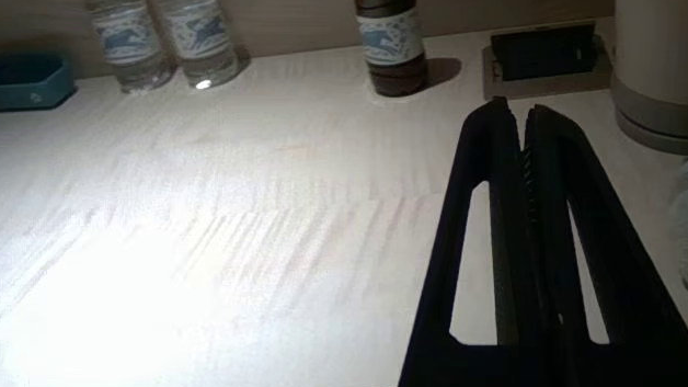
Input: How far away does pixel column 261, row 135 sit from the point where this was shot?
Output: 75 centimetres.
Input: Please compare pixel column 581, row 63 and pixel column 669, row 167 and say which is nearer to the camera.
Output: Pixel column 669, row 167.
Input: Which would the camera see as farther away: pixel column 260, row 9 or pixel column 182, row 188?
Output: Pixel column 260, row 9.
Input: Do you think pixel column 71, row 328 or pixel column 35, row 29 is closer to the camera?
Output: Pixel column 71, row 328.
Input: Find the distance between pixel column 669, row 167 and pixel column 581, row 63.
Output: 20 centimetres.
